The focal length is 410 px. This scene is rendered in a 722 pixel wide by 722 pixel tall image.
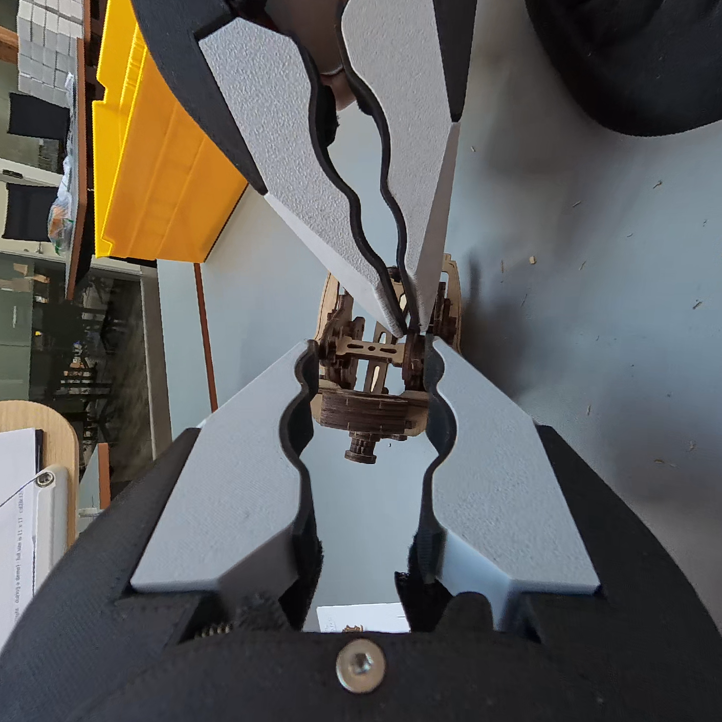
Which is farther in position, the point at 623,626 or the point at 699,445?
the point at 699,445

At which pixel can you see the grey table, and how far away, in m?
[680,366], 0.123 m

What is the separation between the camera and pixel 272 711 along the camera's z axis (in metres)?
0.045

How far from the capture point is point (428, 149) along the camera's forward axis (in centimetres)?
12.1

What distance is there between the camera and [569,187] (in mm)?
154

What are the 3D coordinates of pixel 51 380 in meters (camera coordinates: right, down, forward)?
(-2.931, 0.197, 4.005)

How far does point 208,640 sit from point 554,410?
0.138 meters

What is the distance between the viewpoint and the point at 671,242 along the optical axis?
12.7cm

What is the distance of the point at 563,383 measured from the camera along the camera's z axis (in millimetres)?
151

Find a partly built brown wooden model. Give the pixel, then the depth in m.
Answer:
(369, 406), 0.143 m

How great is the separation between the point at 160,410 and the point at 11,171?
9.815 ft

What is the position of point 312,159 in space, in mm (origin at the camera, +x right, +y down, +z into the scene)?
(-14, -59, 125)

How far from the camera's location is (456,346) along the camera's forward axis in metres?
0.163

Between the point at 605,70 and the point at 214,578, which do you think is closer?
the point at 214,578

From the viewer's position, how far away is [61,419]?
35.8 centimetres

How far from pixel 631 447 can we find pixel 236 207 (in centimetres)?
39.5

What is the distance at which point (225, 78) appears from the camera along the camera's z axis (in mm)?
119

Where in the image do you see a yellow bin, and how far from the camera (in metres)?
(159, 164), 0.344 metres

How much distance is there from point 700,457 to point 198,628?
0.450 feet

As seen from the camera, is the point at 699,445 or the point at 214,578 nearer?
the point at 214,578
